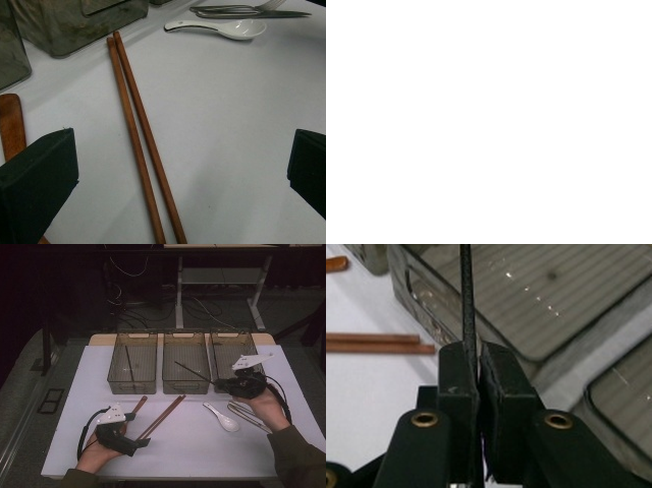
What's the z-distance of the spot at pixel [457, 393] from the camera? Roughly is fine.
Approximately 7 cm
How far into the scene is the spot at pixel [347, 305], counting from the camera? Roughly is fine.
Approximately 27 cm
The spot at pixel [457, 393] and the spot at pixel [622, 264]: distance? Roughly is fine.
Approximately 30 cm
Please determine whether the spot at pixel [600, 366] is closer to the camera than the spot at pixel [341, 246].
Yes
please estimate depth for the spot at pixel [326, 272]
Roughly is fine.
Approximately 28 cm
